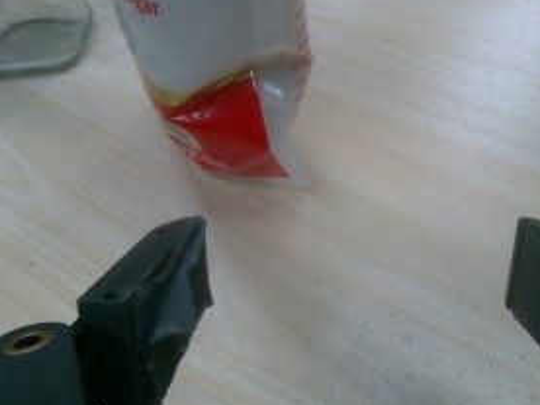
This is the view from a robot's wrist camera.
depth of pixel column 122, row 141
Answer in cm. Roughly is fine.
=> 23 cm
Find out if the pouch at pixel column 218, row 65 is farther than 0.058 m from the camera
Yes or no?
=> yes
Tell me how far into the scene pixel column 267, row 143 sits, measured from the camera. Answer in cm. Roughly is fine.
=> 15 cm
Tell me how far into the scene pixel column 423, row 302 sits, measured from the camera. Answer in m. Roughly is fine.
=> 0.15 m
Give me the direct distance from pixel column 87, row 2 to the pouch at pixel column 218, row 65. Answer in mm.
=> 251 mm
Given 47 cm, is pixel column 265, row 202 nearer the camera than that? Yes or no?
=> yes
